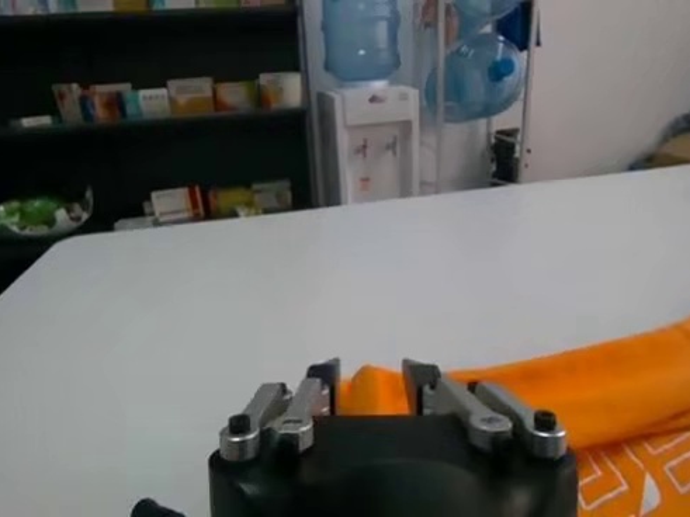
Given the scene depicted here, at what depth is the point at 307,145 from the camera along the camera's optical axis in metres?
1.801

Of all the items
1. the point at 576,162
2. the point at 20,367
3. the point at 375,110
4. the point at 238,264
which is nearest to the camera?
the point at 20,367

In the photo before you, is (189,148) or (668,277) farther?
(189,148)

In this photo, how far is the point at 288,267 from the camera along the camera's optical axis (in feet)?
1.598

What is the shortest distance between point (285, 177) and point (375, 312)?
5.149 feet

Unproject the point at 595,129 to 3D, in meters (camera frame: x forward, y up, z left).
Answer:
(2.168, 0.613, -1.195)

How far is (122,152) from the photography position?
5.710 feet

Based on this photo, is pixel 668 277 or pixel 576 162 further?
pixel 576 162

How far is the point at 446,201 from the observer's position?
64.9 cm

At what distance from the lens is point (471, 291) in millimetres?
411

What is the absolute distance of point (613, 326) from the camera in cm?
34.4

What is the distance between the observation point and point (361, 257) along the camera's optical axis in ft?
1.630

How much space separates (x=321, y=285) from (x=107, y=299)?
0.206 meters

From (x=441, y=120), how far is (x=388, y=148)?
232mm

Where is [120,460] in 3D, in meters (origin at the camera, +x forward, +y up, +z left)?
(0.261, -0.114, 0.127)

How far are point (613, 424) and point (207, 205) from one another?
1.758 m

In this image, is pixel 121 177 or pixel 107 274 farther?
pixel 121 177

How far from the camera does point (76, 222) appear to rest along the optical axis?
1.654 m

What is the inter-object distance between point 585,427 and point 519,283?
0.190m

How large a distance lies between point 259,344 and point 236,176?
1.590m

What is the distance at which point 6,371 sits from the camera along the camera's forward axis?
34.8 cm

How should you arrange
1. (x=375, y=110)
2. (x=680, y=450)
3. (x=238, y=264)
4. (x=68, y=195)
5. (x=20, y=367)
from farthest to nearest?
(x=68, y=195) → (x=375, y=110) → (x=238, y=264) → (x=20, y=367) → (x=680, y=450)

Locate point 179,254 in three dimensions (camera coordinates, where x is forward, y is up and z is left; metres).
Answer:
(0.537, 0.004, 0.191)
